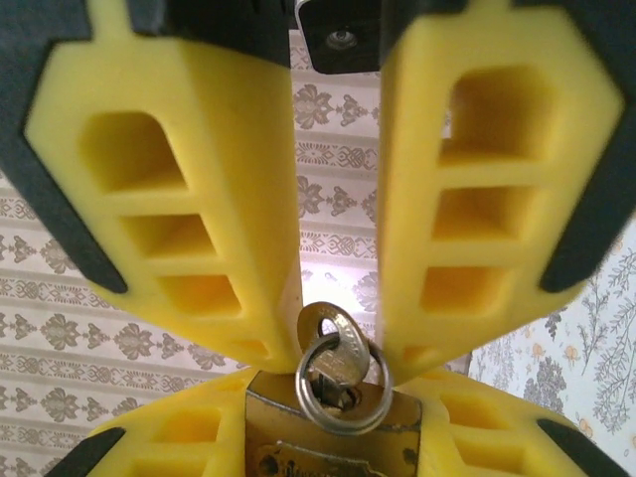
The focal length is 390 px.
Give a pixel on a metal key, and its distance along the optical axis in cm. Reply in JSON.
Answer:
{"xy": [350, 360], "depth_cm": 6.6}

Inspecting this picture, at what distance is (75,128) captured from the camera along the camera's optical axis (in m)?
0.036

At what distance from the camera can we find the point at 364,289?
641mm

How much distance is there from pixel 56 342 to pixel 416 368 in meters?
0.698

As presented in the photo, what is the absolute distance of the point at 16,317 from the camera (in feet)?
1.952

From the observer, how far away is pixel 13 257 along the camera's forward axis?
22.82 inches

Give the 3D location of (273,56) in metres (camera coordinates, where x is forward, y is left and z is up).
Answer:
(0.066, 0.008, 0.032)

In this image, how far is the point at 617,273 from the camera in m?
0.304

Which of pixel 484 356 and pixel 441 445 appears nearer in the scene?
pixel 441 445

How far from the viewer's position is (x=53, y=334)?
23.39 inches

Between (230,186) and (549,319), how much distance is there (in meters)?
0.437

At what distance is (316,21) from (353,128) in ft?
1.642

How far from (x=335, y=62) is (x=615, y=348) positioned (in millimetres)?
311

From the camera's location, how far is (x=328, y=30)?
0.410 feet

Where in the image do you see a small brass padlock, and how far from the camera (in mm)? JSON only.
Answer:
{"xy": [327, 451], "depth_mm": 61}

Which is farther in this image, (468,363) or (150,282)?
(468,363)

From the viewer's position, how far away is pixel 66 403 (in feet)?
2.008

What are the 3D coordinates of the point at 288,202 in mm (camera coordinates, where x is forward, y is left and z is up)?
(72, 6, 7)

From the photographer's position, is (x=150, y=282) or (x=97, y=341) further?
(x=97, y=341)
